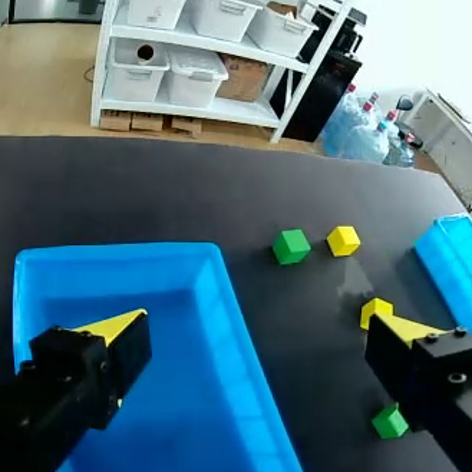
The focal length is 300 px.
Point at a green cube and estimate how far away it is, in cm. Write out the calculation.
Position in the image: (290, 248)
Edge pixels: (283, 231), (299, 262)
Size in the image = sqrt((299 - 283)^2 + (262 - 231)^2) = 35 px
True size: about 4.3 cm
Depth = focal length * true size / size in the image = 300 * 4.3 / 35 = 36.9 cm
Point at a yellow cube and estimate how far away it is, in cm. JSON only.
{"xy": [345, 241], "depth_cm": 38.9}
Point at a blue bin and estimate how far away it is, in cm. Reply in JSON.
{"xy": [468, 274], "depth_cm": 39.4}
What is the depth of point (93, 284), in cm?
22.9
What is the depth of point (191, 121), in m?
1.645
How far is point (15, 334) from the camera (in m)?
0.140
